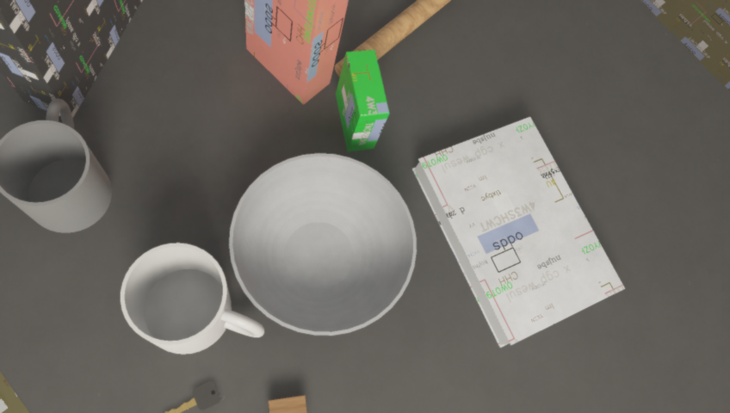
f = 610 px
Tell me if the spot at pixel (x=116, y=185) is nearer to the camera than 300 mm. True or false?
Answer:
false
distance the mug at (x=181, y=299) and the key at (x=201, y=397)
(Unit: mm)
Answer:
93
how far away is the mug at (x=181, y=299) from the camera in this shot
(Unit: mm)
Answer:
580
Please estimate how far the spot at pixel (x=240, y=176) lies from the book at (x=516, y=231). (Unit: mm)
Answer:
292
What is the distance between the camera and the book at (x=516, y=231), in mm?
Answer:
632
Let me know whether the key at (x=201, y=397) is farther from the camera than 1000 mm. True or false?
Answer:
false
